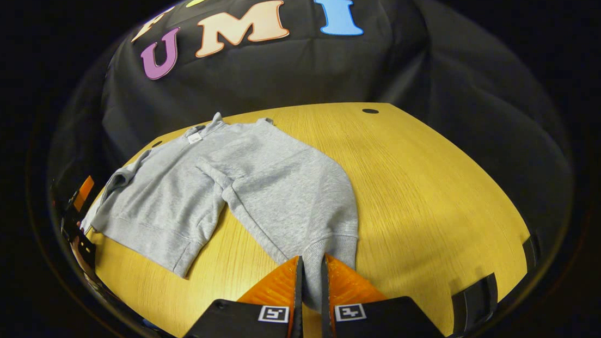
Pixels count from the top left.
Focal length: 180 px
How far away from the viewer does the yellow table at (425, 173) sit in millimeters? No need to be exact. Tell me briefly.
About 240 millimeters.
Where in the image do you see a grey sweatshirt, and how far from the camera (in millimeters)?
(191, 184), 268 millimeters
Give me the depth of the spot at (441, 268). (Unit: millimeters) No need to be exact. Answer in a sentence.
I'd say 110 millimeters.
